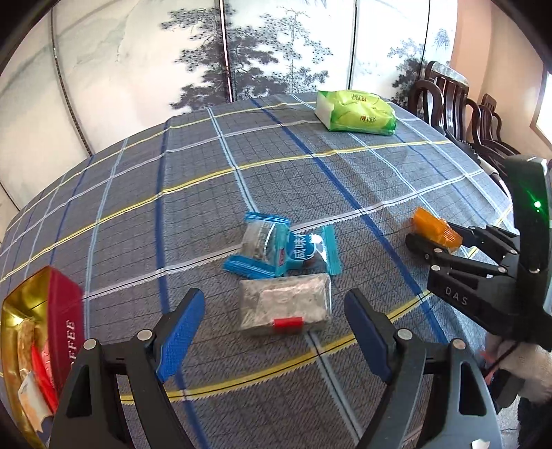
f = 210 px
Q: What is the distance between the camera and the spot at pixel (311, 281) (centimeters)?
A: 14.0
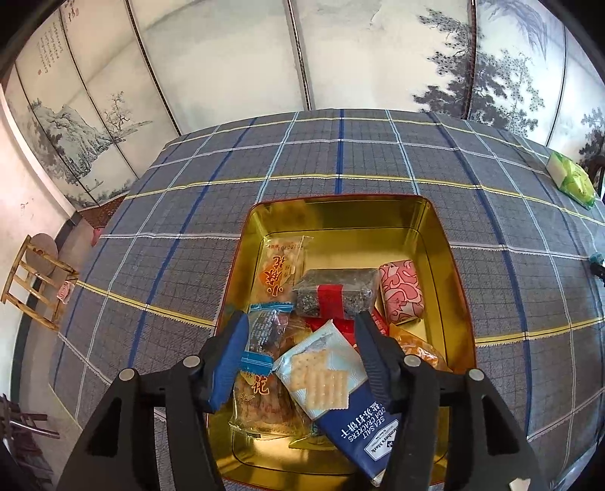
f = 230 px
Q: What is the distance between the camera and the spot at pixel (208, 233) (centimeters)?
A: 28.0
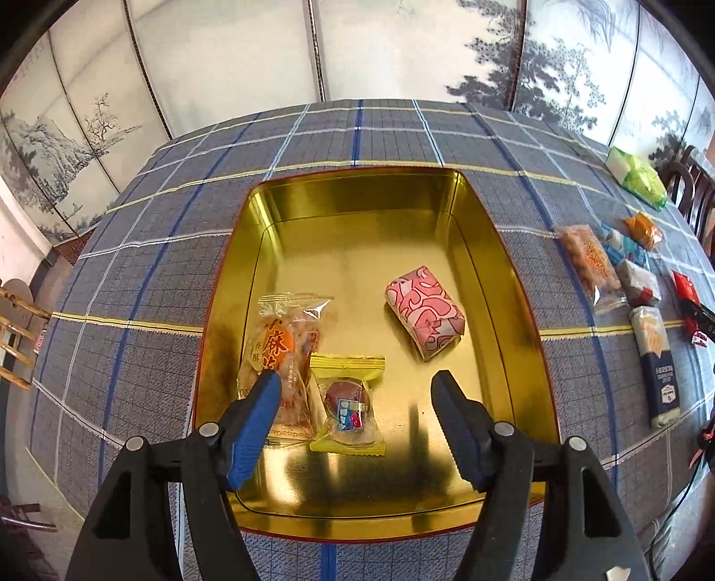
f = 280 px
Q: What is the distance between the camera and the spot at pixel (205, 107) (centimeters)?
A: 54.1
